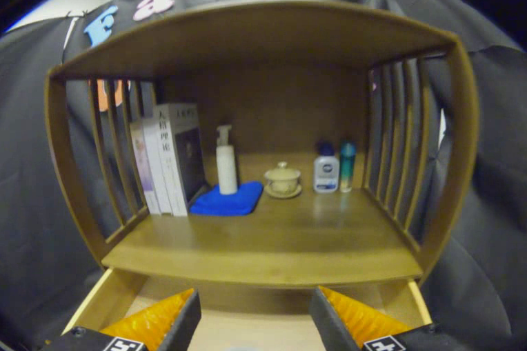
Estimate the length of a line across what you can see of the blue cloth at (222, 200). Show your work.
True span ~ 14.8 cm
Opposite edges: (194, 203), (259, 197)
Span in pixels = sqrt((259 - 194)**2 + (203 - 197)**2) = 65 px
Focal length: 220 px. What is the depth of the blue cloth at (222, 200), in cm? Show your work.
Depth = focal length * true span / span in pixels = 220 * 14.8 / 65 = 50.1 cm
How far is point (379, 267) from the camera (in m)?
0.276
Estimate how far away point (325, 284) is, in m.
0.266
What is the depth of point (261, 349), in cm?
26.6
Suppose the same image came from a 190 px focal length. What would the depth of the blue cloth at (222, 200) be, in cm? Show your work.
Depth = focal length * true span / span in pixels = 190 * 14.8 / 65 = 43.3 cm
